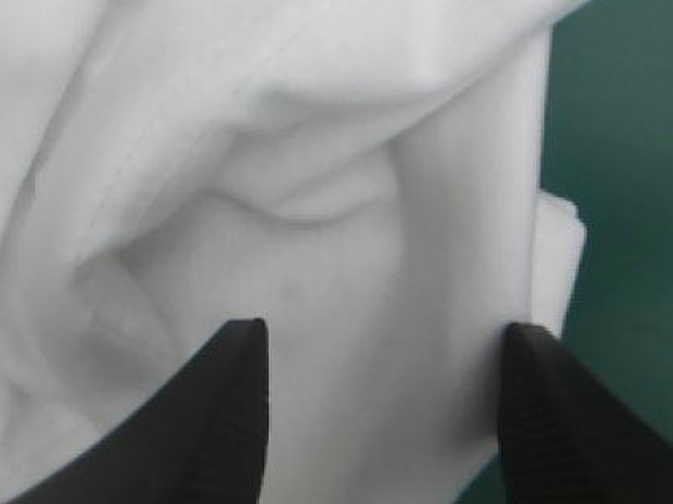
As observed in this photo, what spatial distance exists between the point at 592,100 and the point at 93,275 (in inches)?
3.60

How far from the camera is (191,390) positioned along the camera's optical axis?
0.098 m

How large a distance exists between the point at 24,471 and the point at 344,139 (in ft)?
0.278

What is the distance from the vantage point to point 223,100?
0.114 m

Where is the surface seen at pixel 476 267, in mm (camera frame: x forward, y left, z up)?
(129, -23, -3)

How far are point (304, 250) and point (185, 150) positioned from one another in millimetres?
35

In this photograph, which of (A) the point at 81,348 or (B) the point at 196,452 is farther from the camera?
(A) the point at 81,348

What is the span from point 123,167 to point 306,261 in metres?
0.039

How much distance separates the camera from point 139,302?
0.144 m

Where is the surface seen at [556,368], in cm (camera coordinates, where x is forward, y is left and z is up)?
(10.2, -2.8, -1.5)

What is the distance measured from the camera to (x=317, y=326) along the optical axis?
148mm

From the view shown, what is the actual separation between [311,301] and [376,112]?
0.135 feet

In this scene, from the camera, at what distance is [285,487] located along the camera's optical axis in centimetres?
15.8

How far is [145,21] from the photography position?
0.121m

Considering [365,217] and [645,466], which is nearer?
[645,466]

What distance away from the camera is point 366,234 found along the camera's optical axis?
14.3 cm

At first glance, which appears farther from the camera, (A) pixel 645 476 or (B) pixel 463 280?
(B) pixel 463 280

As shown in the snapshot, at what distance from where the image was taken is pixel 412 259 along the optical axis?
140mm

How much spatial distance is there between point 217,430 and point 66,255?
4.9 cm

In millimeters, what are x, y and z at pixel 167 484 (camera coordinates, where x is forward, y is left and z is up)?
(79, 16, -22)

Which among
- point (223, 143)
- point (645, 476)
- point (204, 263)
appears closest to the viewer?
point (645, 476)

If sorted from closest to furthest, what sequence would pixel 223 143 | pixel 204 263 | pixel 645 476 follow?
pixel 645 476 < pixel 223 143 < pixel 204 263

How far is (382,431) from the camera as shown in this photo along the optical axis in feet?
0.480
